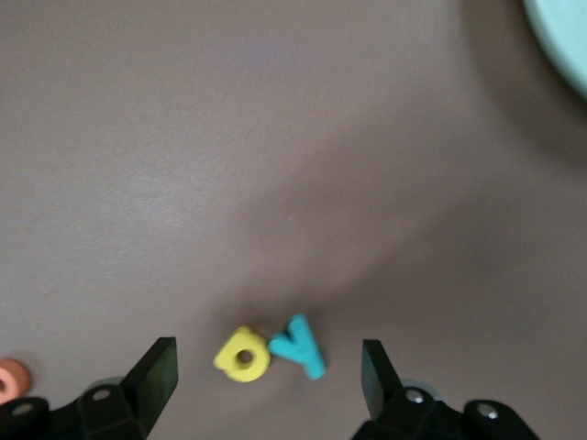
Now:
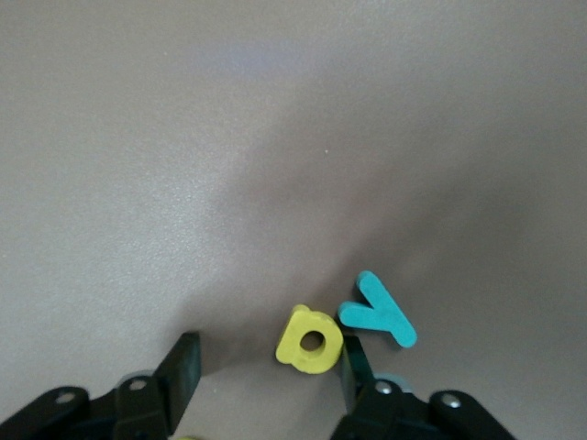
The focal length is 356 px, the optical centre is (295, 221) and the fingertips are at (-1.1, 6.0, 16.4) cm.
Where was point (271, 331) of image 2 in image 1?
[214, 342]
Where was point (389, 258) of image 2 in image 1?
[319, 308]
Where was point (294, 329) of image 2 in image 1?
[233, 345]
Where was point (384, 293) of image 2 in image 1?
[308, 335]
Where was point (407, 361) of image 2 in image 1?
[311, 389]
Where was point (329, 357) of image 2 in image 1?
[254, 373]
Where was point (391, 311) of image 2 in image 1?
[308, 349]
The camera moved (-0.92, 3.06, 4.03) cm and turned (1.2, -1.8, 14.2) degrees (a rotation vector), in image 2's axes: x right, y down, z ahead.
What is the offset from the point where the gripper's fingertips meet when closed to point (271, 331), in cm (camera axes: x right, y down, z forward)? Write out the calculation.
Same point in image 1: (214, 342)
Lens distortion: small
With the camera's turn undone = (214, 342) rotated by (-1.2, 1.8, -14.2) degrees = (258, 365)
Disparity in y = 365 − 331 = 34 px
Pixels from centre = 365 − 221 = 144 px
Depth = (focal length × move down − pixels from centre × move ahead) / disparity = (356 × 3.06 − 144 × 4.03) / 34 = (1089.36 − 580.32) / 34 = 509.04 / 34 = 15.0 cm
Right of the camera = (x − centre x) × depth / focal length = (271 − 295) × 15.0 / 356 = -1.0 cm
Down from the camera = (y − centre y) × depth / focal length = (331 − 221) × 15.0 / 356 = 4.6 cm
Offset = (right, down, depth) − fingertips = (-1.0, 4.6, 15.0) − (-1.1, 6.0, 16.4) = (0.1, -1.4, -1.4) cm
Would the fingertips close on that exact spot? maybe
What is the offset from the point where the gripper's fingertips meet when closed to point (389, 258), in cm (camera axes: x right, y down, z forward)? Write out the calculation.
Same point in image 1: (319, 308)
Lens distortion: small
With the camera's turn undone = (319, 308) rotated by (-1.2, 1.8, -14.2) degrees = (352, 306)
Disparity in y = 306 − 258 = 48 px
Pixels from centre = 306 − 221 = 85 px
Depth = (focal length × move down − pixels from centre × move ahead) / disparity = (356 × 3.06 − 85 × 4.03) / 48 = (1089.36 − 342.55) / 48 = 746.81 / 48 = 15.6 cm
Right of the camera = (x − centre x) × depth / focal length = (389 − 295) × 15.6 / 356 = 4.1 cm
Down from the camera = (y − centre y) × depth / focal length = (258 − 221) × 15.6 / 356 = 1.6 cm
Offset = (right, down, depth) − fingertips = (4.1, 1.6, 15.6) − (-1.1, 6.0, 16.4) = (5.2, -4.4, -0.8) cm
Would the fingertips close on that exact spot? no
